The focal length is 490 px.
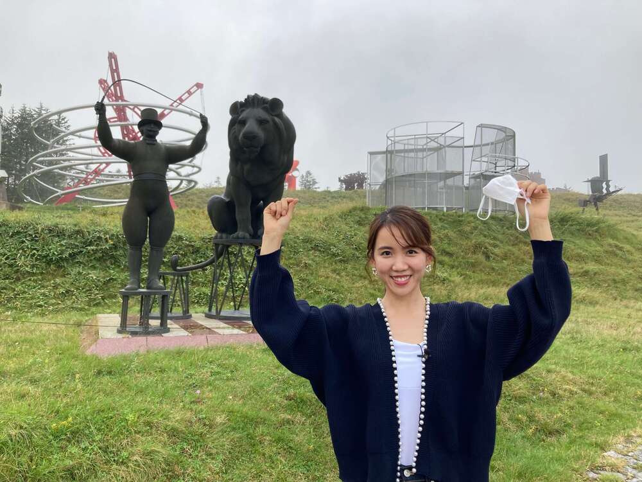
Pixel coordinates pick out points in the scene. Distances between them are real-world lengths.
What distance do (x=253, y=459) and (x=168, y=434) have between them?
464mm

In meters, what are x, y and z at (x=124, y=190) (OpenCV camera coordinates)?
(-11.01, -2.83, 27.48)

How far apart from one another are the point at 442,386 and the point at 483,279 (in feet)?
34.8

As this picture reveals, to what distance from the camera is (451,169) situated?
1523cm

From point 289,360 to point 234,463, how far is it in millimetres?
1405

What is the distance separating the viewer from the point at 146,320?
4.51 m

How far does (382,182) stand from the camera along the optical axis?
53.6 feet

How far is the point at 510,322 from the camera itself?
4.51 ft

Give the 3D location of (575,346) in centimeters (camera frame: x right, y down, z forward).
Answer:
(310, 129, 596)

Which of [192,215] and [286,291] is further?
[192,215]

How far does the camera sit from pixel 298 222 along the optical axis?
13.3 meters

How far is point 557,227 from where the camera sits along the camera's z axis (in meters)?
15.8

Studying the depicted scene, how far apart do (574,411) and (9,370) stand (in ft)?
13.7

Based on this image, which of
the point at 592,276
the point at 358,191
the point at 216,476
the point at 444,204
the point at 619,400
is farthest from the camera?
the point at 358,191

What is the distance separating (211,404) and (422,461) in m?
1.89

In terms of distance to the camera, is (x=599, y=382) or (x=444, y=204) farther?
(x=444, y=204)

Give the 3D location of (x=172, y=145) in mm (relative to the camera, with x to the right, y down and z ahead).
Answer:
(-1458, -935, 4805)

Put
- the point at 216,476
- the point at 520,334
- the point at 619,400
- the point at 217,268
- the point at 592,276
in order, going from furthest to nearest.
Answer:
the point at 592,276 → the point at 217,268 → the point at 619,400 → the point at 216,476 → the point at 520,334

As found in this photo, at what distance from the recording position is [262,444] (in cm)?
272

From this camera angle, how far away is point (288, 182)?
93.7ft

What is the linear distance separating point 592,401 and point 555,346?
70.7 inches

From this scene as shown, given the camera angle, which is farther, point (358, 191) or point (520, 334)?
point (358, 191)

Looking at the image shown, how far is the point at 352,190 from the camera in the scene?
1176 inches
